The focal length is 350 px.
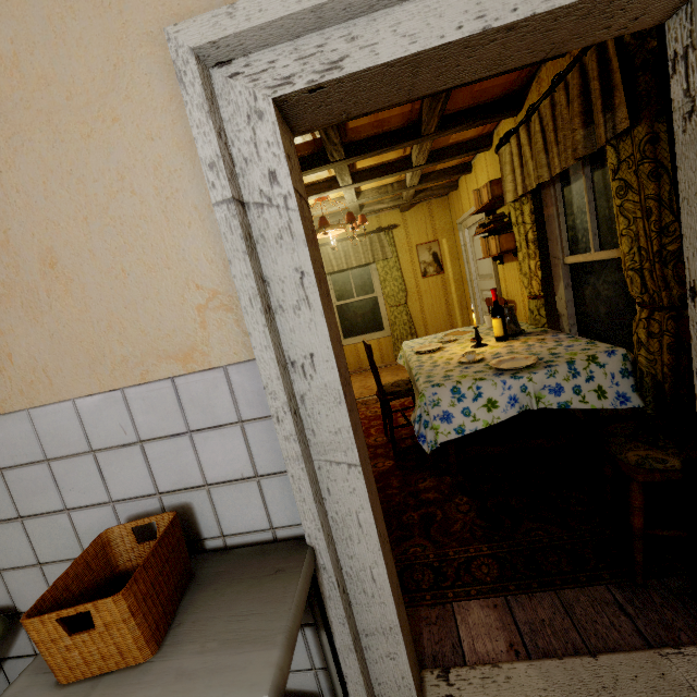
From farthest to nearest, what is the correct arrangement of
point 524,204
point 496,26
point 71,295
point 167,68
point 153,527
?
point 524,204 → point 153,527 → point 71,295 → point 167,68 → point 496,26

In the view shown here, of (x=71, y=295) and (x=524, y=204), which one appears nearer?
(x=71, y=295)

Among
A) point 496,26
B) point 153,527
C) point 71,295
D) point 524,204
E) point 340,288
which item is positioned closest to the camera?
point 496,26

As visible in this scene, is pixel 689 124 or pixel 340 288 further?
pixel 340 288

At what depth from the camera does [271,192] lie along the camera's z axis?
3.09ft

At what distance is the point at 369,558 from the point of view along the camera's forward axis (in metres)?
1.11

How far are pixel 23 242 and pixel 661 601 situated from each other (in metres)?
2.76

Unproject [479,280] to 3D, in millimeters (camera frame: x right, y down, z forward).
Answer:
(2137, -1109, 5676)

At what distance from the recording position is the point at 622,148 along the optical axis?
5.97ft

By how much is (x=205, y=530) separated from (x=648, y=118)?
8.37 feet

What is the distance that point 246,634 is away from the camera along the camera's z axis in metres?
0.81

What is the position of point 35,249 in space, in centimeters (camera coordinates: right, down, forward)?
(-93, -29, 104)

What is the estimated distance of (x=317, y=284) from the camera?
3.23 feet

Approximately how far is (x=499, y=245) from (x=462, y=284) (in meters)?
3.04

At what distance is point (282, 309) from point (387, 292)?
5.82 m

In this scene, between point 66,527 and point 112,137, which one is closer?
point 112,137

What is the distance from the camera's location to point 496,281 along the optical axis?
459 cm

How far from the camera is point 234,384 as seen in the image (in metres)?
1.05

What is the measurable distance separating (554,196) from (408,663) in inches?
128

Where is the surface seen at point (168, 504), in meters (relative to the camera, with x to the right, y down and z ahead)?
(-0.60, 0.52, 1.15)

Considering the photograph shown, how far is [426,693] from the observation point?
135 centimetres

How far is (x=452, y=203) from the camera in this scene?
614 centimetres

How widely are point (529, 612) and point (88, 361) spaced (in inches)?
81.6
